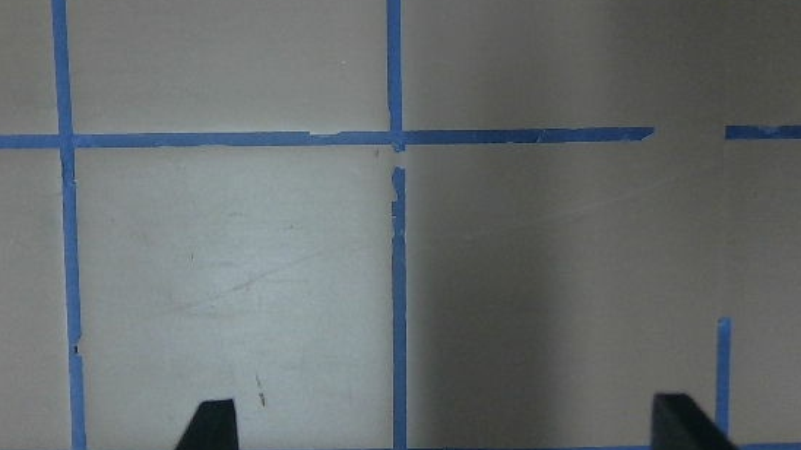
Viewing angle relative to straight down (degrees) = 11
